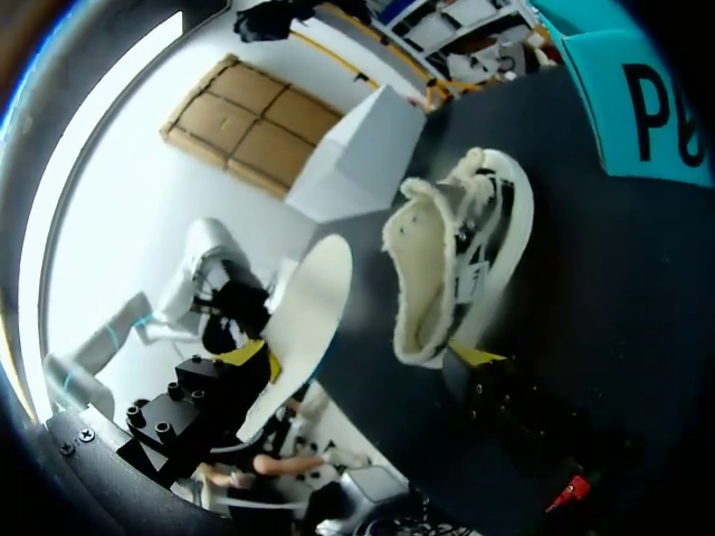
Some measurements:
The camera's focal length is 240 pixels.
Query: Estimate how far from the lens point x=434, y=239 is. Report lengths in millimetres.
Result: 233
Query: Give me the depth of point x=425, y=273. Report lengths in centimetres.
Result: 23.3
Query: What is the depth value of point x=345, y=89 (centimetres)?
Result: 150.8
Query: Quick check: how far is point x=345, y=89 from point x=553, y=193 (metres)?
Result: 1.885
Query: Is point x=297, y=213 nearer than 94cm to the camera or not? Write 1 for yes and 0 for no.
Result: 0
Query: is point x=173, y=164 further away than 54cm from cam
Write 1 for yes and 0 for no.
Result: 1
